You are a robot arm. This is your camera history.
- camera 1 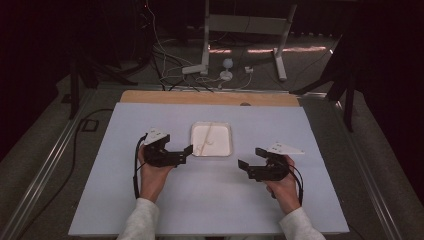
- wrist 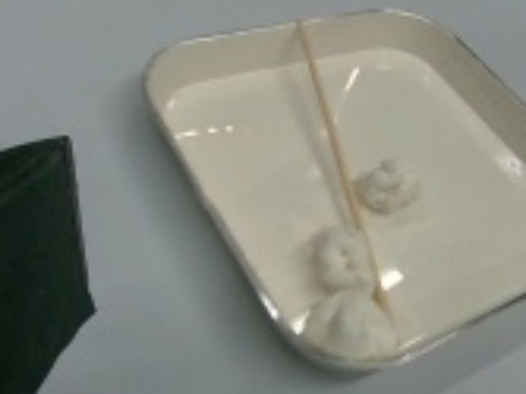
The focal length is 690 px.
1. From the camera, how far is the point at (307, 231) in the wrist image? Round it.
24 centimetres
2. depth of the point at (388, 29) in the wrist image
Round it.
31 centimetres
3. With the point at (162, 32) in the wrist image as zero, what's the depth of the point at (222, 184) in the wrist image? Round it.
-5 centimetres
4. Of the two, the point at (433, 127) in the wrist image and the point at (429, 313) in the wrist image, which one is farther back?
the point at (433, 127) in the wrist image
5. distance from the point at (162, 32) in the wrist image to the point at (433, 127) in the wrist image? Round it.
13 centimetres
